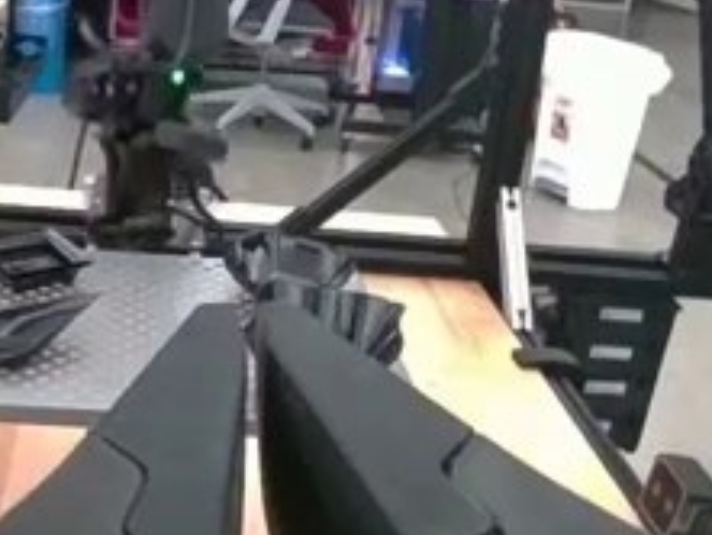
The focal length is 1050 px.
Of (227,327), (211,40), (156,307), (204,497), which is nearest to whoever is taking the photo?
(204,497)

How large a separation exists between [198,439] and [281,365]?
0.02 meters

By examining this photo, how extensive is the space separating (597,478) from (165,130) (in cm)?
42.8

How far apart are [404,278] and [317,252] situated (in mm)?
422

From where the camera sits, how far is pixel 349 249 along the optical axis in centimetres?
115.6

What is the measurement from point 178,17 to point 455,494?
789mm

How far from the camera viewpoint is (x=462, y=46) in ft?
13.45

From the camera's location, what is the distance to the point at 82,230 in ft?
3.54

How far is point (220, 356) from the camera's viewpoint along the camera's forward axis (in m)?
0.09

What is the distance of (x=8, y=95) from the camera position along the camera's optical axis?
246.5cm

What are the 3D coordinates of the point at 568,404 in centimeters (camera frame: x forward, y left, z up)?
(95.9, -17.6, -11.6)

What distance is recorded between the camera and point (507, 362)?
1012 millimetres

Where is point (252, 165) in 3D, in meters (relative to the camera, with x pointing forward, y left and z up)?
(3.867, 0.391, 0.377)

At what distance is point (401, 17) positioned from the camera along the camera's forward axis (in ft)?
14.42

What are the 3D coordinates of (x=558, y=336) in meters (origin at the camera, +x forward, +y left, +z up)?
(1.196, -0.211, -0.072)

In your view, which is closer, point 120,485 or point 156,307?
point 120,485

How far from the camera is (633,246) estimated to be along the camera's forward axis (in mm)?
1297

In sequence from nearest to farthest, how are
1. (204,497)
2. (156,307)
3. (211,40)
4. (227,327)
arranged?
(204,497), (227,327), (156,307), (211,40)

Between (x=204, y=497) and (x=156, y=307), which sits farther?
(x=156, y=307)

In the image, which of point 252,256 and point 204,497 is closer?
point 204,497

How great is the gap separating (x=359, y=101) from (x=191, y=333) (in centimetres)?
432.1

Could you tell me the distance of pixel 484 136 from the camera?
44.74 inches

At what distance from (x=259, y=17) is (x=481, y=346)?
11.439 feet
